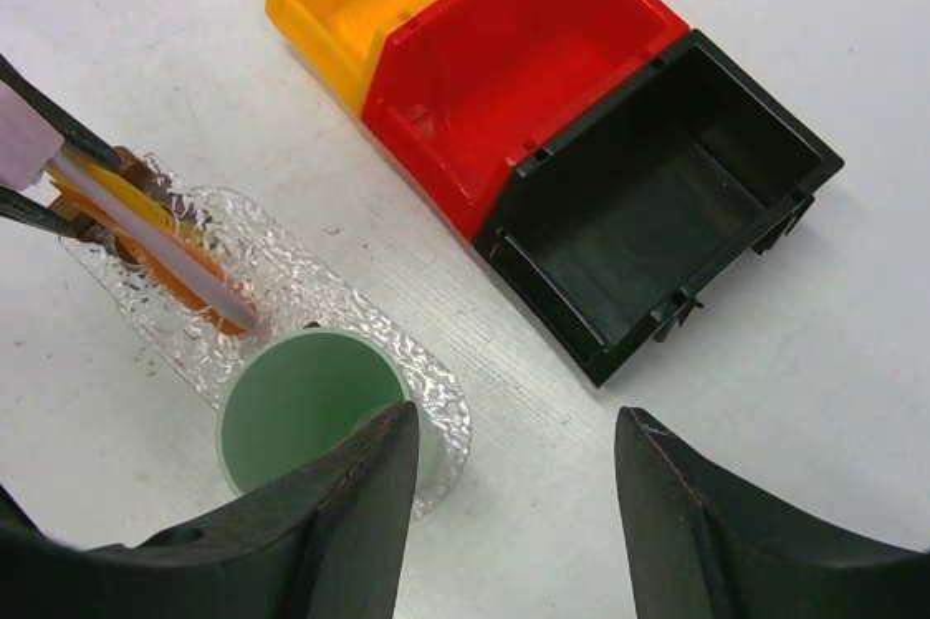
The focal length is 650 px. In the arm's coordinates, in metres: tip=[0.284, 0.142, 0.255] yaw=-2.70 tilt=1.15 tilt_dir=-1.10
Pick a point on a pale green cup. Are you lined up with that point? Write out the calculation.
Pale green cup: at (315, 384)
Where the gripper would land if lowered vertically: (543, 490)
Error right in the image ~ -0.112 m
Error up in the image ~ 0.046 m
Image right, in the arm's axes = (cos(yaw), sin(yaw)) = (cos(-2.70), sin(-2.70)) = (-0.904, -0.427)
Image up, in the arm's axes = (-sin(yaw), cos(yaw)) = (0.427, -0.904)
Move = error right * image right + error up * image up = -0.112 * (-0.904, -0.427) + 0.046 * (0.427, -0.904) = (0.121, 0.006) m
Goal = tip + move = (0.284, 0.142) + (0.121, 0.006) = (0.405, 0.148) m
Length of the move = sqrt(0.121**2 + 0.006**2) = 0.121 m
Lined up (within 0.02 m)? 0.121 >= 0.02, so no
